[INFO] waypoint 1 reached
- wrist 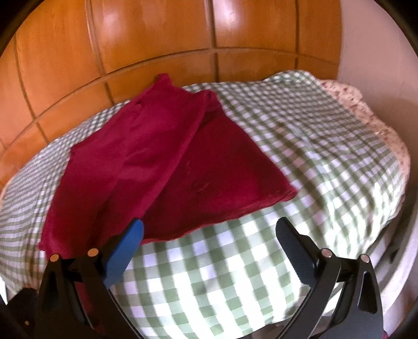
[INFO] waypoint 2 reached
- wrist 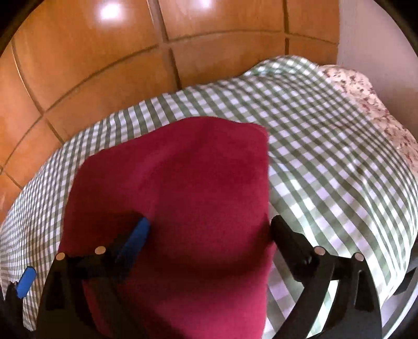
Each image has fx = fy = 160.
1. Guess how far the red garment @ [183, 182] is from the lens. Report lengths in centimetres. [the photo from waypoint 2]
Around 12.3 cm
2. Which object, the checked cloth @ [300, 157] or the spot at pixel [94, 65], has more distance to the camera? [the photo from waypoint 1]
The spot at pixel [94, 65]
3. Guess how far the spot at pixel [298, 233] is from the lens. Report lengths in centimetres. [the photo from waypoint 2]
Around 8.0 cm
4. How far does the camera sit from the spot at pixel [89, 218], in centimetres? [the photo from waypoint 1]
Around 16.1 cm
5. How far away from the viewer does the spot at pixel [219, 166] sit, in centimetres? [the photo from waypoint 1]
Around 21.4 cm
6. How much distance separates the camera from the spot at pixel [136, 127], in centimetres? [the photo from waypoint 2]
Around 29.9 cm
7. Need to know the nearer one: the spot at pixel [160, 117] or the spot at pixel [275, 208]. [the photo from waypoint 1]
The spot at pixel [275, 208]
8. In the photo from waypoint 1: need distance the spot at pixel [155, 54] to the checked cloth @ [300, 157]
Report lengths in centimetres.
Around 52.9 cm
